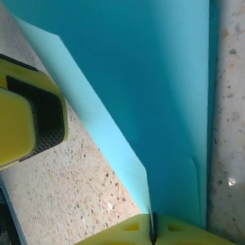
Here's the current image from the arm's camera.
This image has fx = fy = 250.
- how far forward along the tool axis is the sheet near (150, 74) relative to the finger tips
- In the pointing direction, the distance still to close between the jaws and the sheet near (150, 74) is 0.017 metres.
